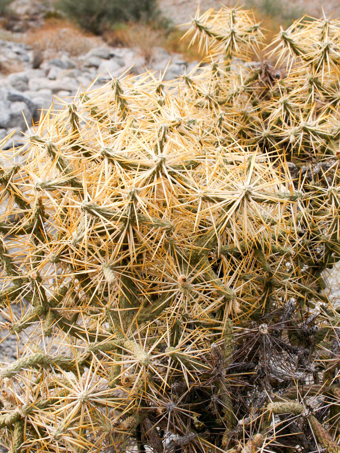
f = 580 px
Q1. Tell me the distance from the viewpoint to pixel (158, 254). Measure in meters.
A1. 2.34

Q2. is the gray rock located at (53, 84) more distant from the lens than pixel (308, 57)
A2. yep

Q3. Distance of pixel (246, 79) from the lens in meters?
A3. 2.74

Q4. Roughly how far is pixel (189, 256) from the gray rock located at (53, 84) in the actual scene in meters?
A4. 2.29

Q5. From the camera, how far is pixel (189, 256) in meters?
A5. 2.33

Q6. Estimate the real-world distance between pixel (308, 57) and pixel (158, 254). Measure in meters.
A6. 1.16

